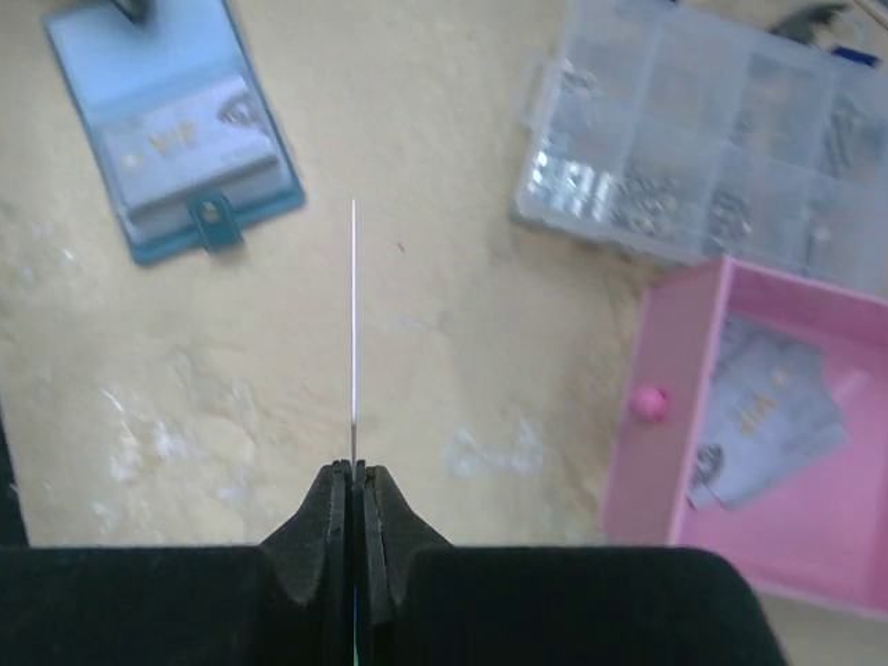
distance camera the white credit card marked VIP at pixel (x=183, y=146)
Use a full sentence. Along the camera's viewing axis, the white credit card marked VIP at pixel (x=183, y=146) is 333 millimetres out.
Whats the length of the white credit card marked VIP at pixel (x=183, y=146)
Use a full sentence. End to end, the white credit card marked VIP at pixel (x=183, y=146) spans about 90 millimetres.
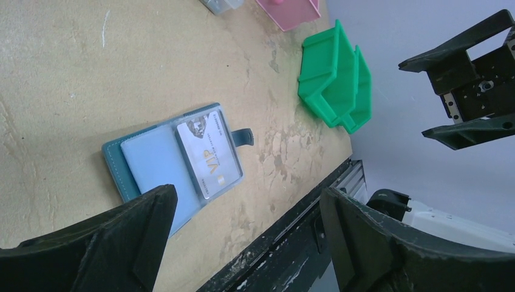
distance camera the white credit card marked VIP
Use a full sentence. Along the camera's viewing axis, the white credit card marked VIP is 286 millimetres out.
